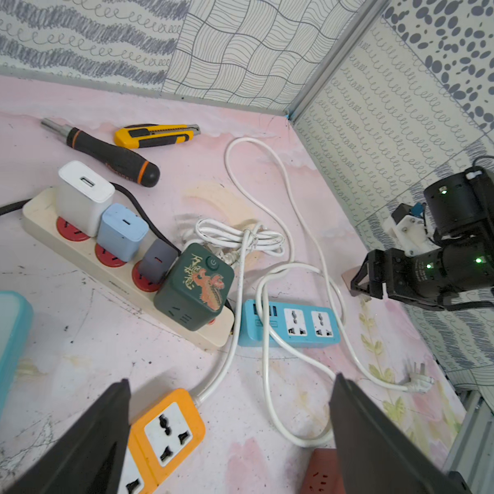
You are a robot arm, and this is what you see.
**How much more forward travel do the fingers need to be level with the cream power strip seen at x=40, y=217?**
19.9 cm

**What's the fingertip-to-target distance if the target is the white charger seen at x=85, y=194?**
22.1 cm

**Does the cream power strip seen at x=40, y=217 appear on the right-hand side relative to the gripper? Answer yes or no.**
no

